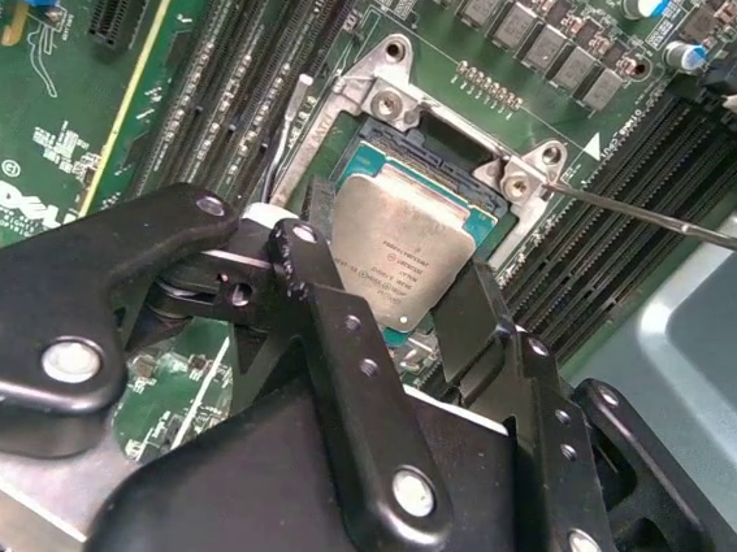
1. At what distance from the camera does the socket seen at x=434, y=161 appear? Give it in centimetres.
15.3 centimetres.
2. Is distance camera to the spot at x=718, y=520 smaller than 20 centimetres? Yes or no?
Yes.
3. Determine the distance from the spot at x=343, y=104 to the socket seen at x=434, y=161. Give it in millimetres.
31 millimetres.
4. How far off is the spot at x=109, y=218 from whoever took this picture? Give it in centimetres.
8.5 centimetres.
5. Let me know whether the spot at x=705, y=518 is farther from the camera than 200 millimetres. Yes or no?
No.
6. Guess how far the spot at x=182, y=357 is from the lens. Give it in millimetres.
189 millimetres.
